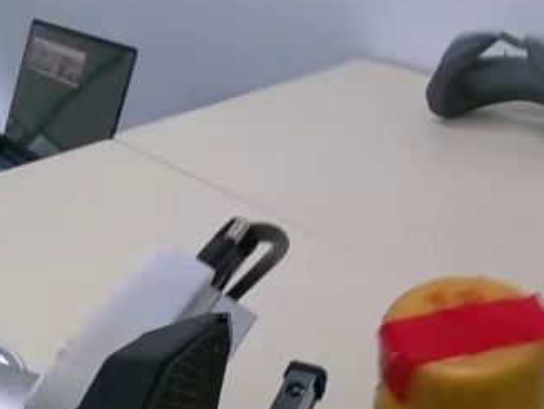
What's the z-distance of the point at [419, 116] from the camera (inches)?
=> 26.6 inches
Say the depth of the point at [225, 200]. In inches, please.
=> 21.7 inches
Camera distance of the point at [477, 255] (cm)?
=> 43.9 centimetres
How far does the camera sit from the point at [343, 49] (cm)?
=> 86.8 centimetres
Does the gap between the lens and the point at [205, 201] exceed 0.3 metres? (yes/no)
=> yes
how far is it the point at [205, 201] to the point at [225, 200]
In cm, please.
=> 1.6 centimetres
